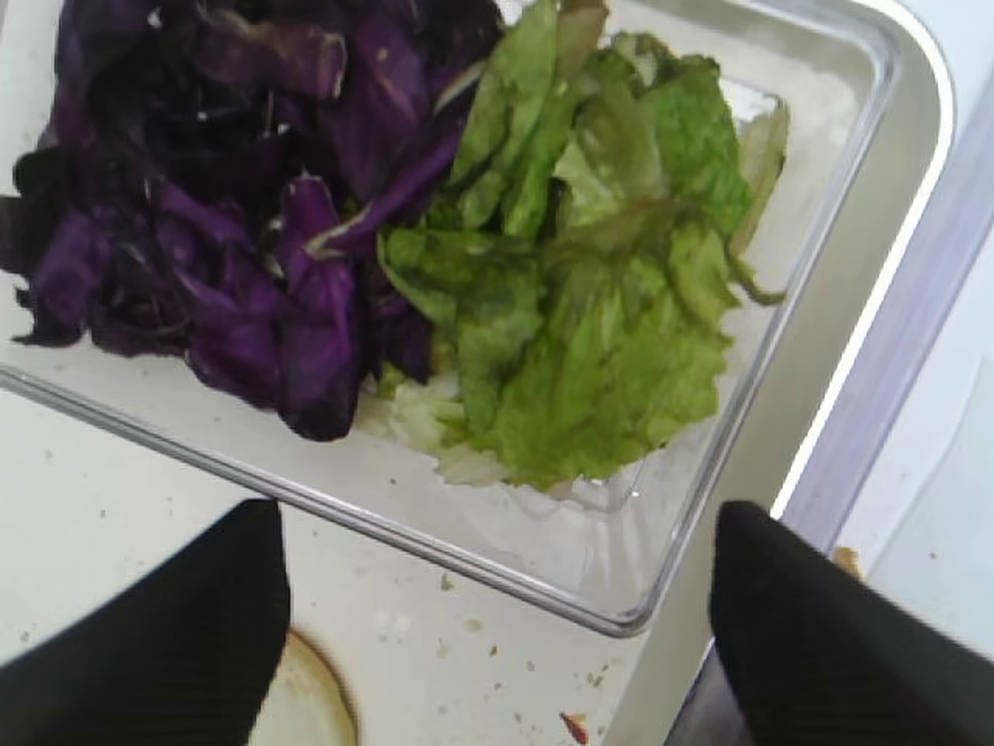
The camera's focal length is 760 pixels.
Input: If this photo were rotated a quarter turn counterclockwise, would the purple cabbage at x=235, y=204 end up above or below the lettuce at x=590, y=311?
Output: below
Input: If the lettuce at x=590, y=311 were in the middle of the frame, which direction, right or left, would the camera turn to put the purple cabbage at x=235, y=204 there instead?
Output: left
